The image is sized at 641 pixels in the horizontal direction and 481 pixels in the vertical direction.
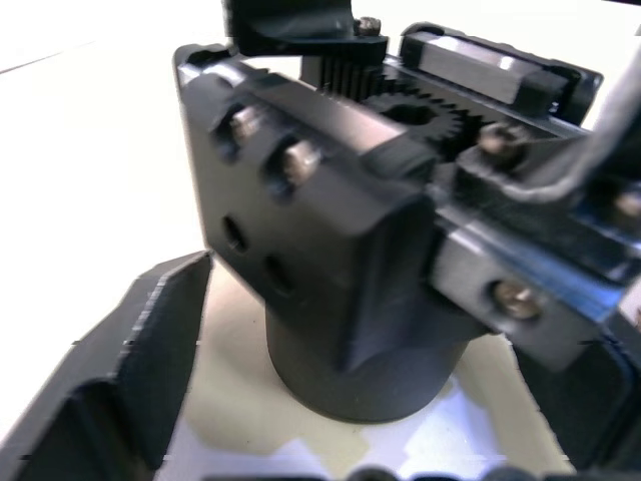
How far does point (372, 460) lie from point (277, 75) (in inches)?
3.10

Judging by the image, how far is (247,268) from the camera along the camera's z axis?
6.7cm

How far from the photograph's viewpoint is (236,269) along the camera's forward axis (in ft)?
0.234

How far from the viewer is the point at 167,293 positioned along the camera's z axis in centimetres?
7.1

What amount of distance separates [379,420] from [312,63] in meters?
0.079

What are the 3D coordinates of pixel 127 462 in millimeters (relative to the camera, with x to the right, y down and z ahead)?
(-31, 37, 64)

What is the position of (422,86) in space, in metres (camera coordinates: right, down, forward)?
(0.018, -0.026, 0.068)

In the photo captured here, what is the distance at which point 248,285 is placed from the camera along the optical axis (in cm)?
7.1

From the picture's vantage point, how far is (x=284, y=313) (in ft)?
0.210

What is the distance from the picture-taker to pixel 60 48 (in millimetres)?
233

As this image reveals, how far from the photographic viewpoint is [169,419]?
71 mm

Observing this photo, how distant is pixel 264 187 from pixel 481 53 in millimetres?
45

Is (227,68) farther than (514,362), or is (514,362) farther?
(514,362)

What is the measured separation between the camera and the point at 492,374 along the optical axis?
0.097 metres

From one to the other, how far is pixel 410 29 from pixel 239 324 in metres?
0.079

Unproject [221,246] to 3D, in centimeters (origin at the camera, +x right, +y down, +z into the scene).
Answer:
(-1.8, 0.1, 7.1)

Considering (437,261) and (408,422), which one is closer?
(437,261)

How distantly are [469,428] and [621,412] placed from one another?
35 millimetres

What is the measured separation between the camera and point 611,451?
0.203ft

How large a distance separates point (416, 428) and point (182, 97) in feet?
0.275

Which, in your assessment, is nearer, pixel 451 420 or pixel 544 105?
pixel 544 105
